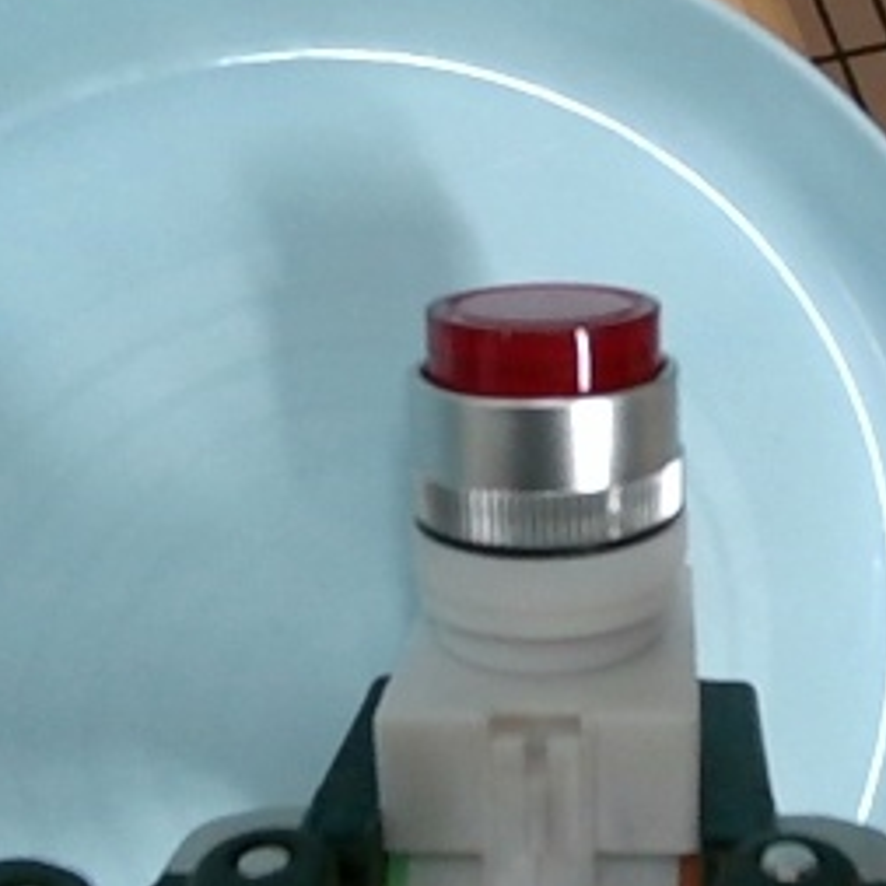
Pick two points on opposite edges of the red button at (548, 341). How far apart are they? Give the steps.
Physical size ≈ 2.3 cm
Opposite edges: (428, 341), (660, 341)
Size in pixels = 660 − 428 = 232 px
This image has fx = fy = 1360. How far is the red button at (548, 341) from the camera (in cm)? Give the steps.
Depth = focal length × physical size / size in pixels = 1360 × 2.3 / 232 = 13.5 cm
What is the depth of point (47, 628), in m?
0.148
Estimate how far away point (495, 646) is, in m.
0.136
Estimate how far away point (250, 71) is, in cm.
15.0
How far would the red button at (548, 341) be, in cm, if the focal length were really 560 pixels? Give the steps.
Depth = focal length × physical size / size in pixels = 560 × 2.3 / 232 = 5.6 cm
